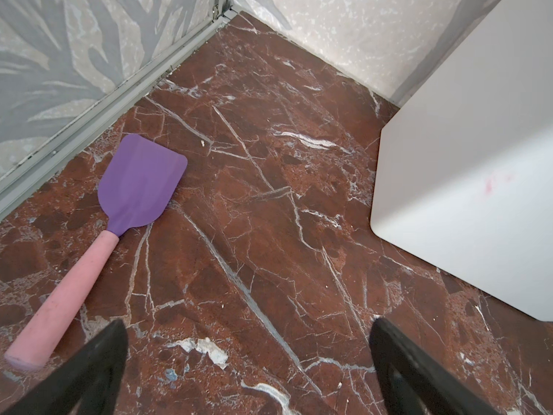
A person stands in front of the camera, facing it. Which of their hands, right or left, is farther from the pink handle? left
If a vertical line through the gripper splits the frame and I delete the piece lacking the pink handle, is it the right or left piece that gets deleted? right
